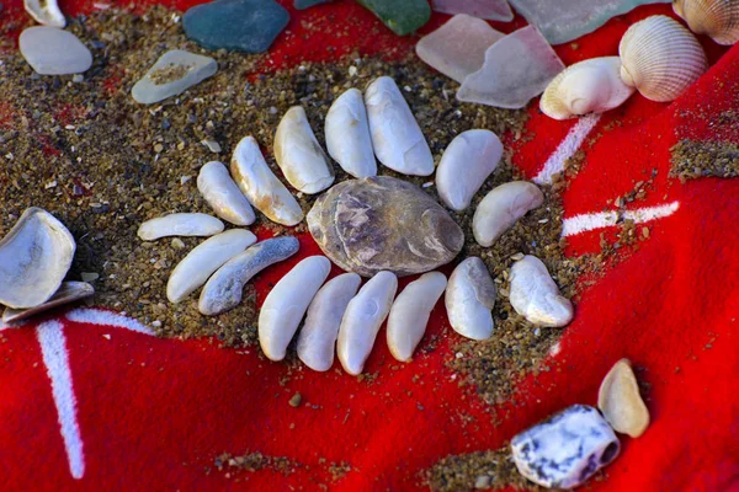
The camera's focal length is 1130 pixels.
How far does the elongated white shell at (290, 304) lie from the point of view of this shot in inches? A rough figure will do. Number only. 12
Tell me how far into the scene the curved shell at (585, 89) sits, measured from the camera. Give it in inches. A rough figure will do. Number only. 13
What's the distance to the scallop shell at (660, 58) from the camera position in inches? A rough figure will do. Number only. 12
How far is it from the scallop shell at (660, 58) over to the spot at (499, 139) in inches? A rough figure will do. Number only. 2
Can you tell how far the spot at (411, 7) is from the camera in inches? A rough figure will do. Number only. 14
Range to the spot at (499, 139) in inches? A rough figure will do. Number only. 13
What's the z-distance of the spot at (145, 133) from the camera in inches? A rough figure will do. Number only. 13
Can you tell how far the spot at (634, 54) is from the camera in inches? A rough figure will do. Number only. 12
